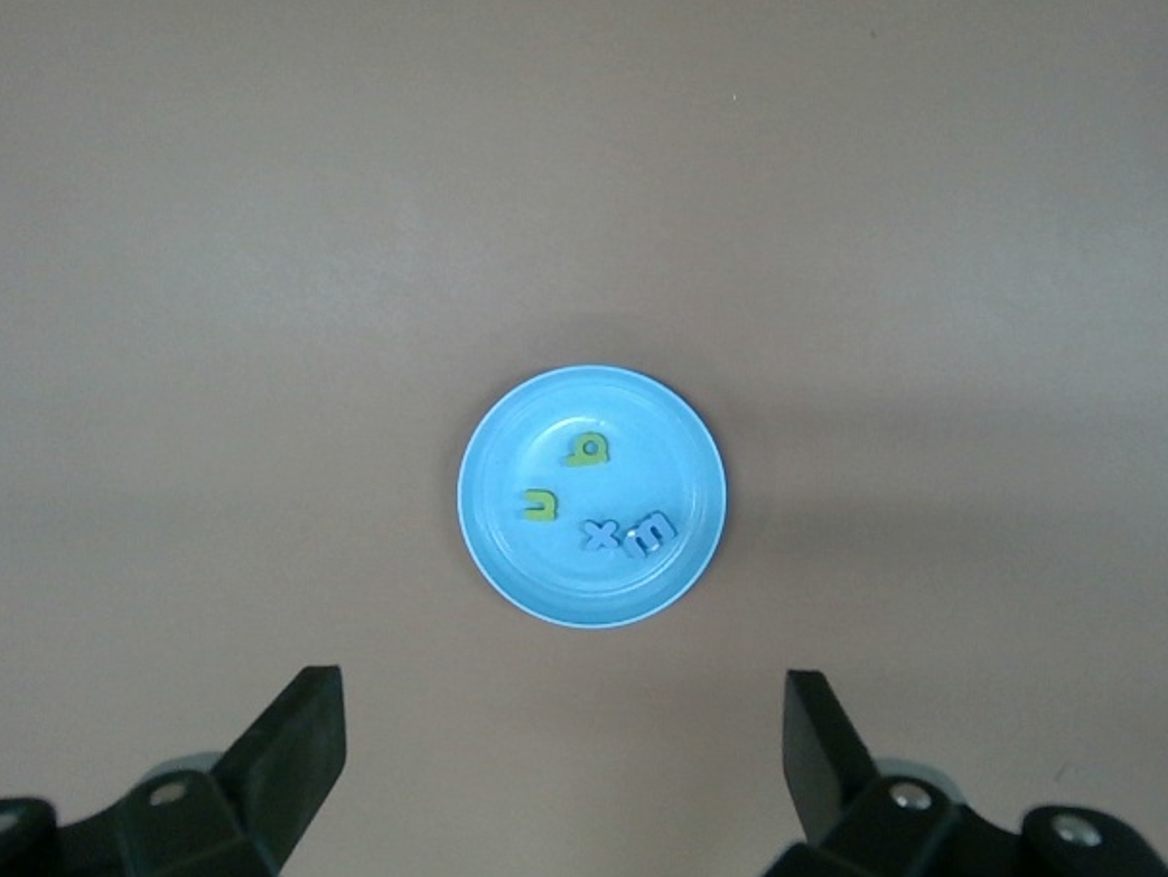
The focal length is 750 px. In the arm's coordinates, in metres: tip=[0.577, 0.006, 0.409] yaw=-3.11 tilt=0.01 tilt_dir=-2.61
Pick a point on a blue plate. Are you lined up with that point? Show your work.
Blue plate: pixel (593, 470)
Where the gripper would land: (592, 466)
Offset right in the picture ≈ 0.001 m
Offset up in the picture ≈ -0.004 m
Picture right, in the arm's axes = (cos(yaw), sin(yaw)) = (cos(-3.11), sin(-3.11)) = (-1.000, -0.032)
Picture up, in the arm's axes = (-sin(yaw), cos(yaw)) = (0.032, -1.000)
Move = offset right * picture right + offset up * picture up = 0.001 * (-1.000, -0.032) + (-0.004) * (0.032, -1.000) = (-0.001, 0.004) m
Target = tip + move = (0.577, 0.006) + (-0.001, 0.004) = (0.576, 0.010) m
Length of the move = sqrt((-0.001)^2 + 0.004^2) = 0.004 m
Lined up (within 0.02 m)? 0.004 < 0.02, so yes
